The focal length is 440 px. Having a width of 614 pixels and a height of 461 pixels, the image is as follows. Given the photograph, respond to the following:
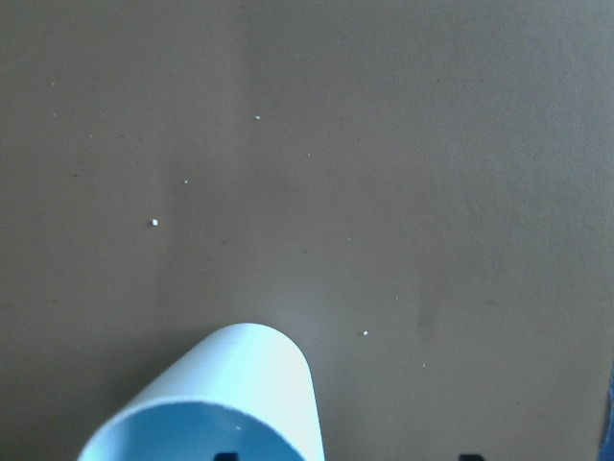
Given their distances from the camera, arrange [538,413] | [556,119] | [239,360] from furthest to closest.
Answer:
[538,413] > [556,119] > [239,360]

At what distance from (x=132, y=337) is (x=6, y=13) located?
6.05 inches

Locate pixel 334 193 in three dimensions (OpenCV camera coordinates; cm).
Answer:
(1.2, -1.6, 19.6)

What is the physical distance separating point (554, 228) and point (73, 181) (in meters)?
0.21

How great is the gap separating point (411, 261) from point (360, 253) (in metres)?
0.02

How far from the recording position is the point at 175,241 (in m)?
0.20

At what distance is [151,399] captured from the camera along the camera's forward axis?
0.13 metres

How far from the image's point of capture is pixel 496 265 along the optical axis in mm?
197

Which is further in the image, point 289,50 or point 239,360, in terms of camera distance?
point 289,50

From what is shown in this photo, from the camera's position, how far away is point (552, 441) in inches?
8.21

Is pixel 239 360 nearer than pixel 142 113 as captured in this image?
Yes

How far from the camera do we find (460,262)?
7.78 inches

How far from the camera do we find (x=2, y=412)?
221 millimetres

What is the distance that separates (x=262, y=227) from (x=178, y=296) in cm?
5.2

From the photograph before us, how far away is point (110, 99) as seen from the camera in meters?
0.19

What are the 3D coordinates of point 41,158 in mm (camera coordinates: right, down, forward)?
(-120, -32, 200)

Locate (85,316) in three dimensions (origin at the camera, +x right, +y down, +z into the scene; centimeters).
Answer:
(-10.6, 4.2, 21.1)

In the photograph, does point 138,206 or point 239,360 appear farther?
point 138,206

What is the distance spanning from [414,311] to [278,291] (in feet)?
0.21

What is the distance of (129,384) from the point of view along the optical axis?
0.22 meters

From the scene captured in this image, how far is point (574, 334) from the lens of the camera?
200mm

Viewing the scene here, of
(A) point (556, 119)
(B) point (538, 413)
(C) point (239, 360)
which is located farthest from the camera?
(B) point (538, 413)

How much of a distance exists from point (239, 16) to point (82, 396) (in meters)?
0.19
